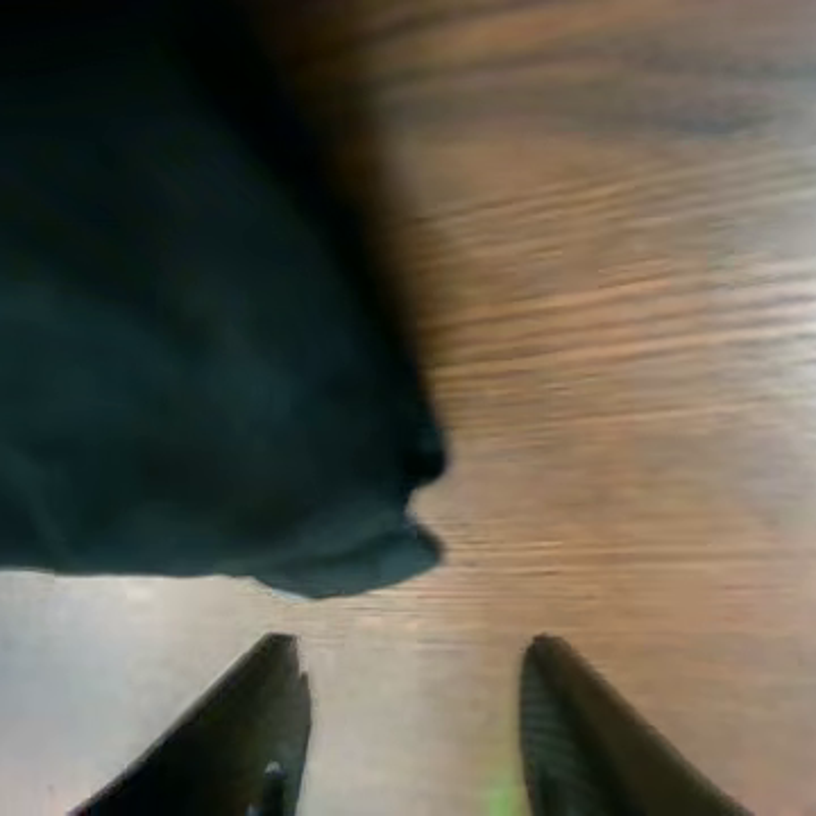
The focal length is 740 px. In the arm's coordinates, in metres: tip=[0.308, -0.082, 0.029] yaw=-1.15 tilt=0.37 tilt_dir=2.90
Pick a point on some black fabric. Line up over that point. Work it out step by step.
Black fabric: at (57, 370)
Going straight down, the gripper lands at: (466, 457)
Offset right in the image ≈ -0.073 m
Offset up in the image ≈ 0.009 m
Image right, in the arm's axes = (cos(yaw), sin(yaw)) = (cos(-1.15), sin(-1.15)) = (0.408, -0.913)
Image up, in the arm's axes = (-sin(yaw), cos(yaw)) = (0.913, 0.408)
Move = offset right · image right + offset up · image up = -0.073 · (0.408, -0.913) + 0.009 · (0.913, 0.408) = (-0.022, 0.070) m
Goal = tip + move = (0.308, -0.082) + (-0.022, 0.070) = (0.286, -0.012) m
Length of the move = √((-0.022)² + 0.070²) = 0.073 m
Lined up to begin with (within 0.02 m)? 0.073 ≥ 0.02, so no
